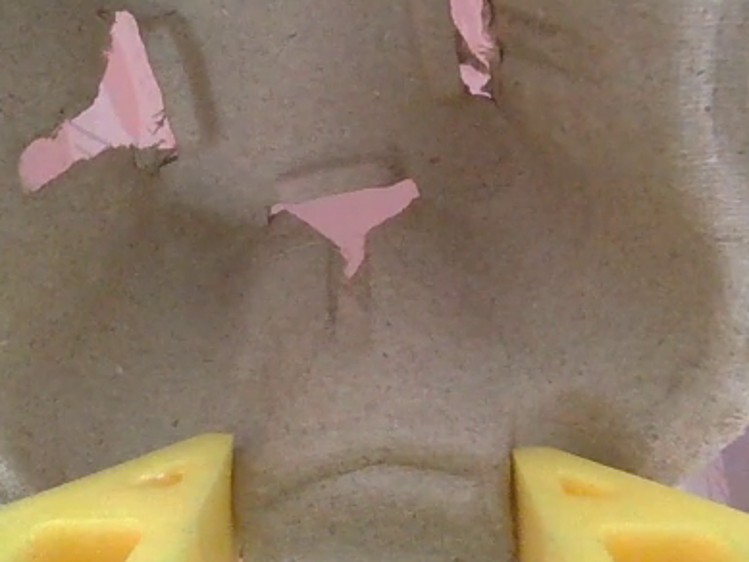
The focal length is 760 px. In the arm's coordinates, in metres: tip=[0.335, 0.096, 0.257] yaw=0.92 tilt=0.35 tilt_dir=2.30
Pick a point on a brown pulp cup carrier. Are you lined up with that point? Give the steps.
Brown pulp cup carrier: pixel (374, 66)
Going straight down, the gripper lands at: (376, 479)
Offset right in the image ≈ 0.002 m
Offset up in the image ≈ 0.053 m
Image right, in the arm's axes = (cos(yaw), sin(yaw)) = (cos(0.92), sin(0.92)) = (0.606, 0.796)
Image up, in the arm's axes = (-sin(yaw), cos(yaw)) = (-0.796, 0.606)
Move = offset right × image right + offset up × image up = 0.002 × (0.606, 0.796) + 0.053 × (-0.796, 0.606) = (-0.041, 0.034) m
Target = tip + move = (0.335, 0.096) + (-0.041, 0.034) = (0.294, 0.130) m
Length of the move = √((-0.041)² + 0.034²) = 0.053 m
Lined up (within 0.02 m)? 0.053 ≥ 0.02, so no
